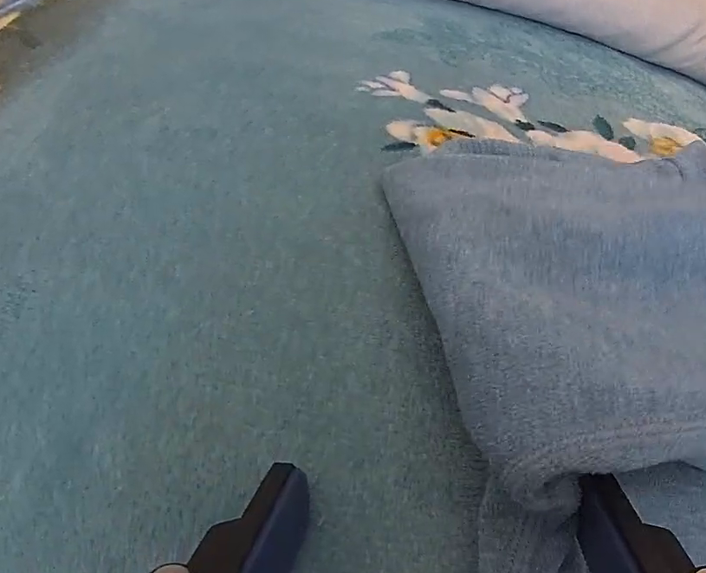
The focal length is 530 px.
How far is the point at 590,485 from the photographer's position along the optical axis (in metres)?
0.094

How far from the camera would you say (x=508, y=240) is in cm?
14.1

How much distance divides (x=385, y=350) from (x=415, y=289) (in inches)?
1.00

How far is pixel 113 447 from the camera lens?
0.391 feet

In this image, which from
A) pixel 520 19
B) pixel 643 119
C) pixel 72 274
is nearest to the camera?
pixel 72 274

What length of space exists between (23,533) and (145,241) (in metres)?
0.097

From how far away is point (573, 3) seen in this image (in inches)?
12.81

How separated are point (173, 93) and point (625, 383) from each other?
0.219 metres

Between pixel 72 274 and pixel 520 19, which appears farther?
pixel 520 19

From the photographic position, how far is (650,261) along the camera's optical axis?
129 mm

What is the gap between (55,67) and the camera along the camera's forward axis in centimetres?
24.0

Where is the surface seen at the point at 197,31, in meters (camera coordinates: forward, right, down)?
(0.273, -0.093, -0.146)

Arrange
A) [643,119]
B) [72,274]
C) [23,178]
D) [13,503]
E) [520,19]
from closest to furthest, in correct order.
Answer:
[13,503] → [72,274] → [23,178] → [643,119] → [520,19]

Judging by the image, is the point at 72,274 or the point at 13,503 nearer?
the point at 13,503

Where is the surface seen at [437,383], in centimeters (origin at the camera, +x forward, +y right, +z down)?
(14.3, 2.3, 2.6)

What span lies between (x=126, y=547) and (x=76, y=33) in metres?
0.294

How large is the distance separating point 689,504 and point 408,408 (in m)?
0.084

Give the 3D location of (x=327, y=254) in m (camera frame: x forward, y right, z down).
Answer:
(0.171, -0.008, -0.010)

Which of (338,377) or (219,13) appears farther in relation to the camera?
(219,13)

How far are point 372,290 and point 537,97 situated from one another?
0.579ft

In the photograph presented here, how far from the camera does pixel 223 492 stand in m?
0.116

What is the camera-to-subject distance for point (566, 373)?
107 millimetres

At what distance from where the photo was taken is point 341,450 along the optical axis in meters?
0.127
